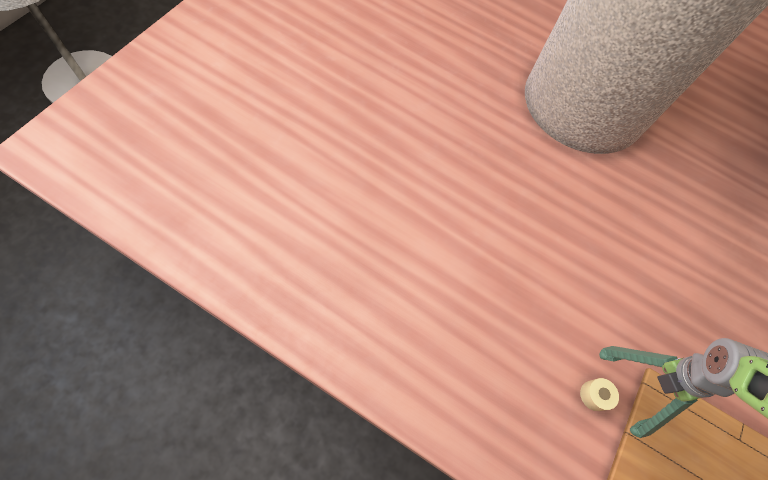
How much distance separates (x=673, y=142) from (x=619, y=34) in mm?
556

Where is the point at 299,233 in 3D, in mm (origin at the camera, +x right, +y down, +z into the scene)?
(-223, -17, 1196)

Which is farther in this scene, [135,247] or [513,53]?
[513,53]

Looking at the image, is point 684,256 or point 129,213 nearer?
point 129,213

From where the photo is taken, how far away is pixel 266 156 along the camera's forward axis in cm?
128.4

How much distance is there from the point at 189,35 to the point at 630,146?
1.431 meters

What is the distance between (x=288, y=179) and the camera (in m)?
1.260

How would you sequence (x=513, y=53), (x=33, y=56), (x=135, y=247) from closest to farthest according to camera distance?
(x=135, y=247), (x=513, y=53), (x=33, y=56)

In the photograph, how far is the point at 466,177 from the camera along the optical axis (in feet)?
4.309

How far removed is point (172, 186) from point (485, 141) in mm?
901

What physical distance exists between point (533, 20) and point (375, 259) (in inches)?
42.61

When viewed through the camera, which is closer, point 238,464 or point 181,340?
point 238,464

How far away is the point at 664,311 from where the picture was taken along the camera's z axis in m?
1.195

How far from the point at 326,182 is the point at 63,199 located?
2.228 ft

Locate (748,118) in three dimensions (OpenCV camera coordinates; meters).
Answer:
(1.208, -0.403, 1.505)

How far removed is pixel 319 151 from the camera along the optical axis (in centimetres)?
130.6

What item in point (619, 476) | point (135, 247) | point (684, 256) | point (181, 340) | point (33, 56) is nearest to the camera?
point (619, 476)

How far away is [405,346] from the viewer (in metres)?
1.099

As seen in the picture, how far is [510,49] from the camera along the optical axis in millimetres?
1541

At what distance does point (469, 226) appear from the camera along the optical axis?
49.16 inches

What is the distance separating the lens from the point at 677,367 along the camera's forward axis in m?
0.799

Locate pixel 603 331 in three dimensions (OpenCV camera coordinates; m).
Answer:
(0.560, 0.233, 1.158)

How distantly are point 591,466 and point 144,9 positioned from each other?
287.9cm
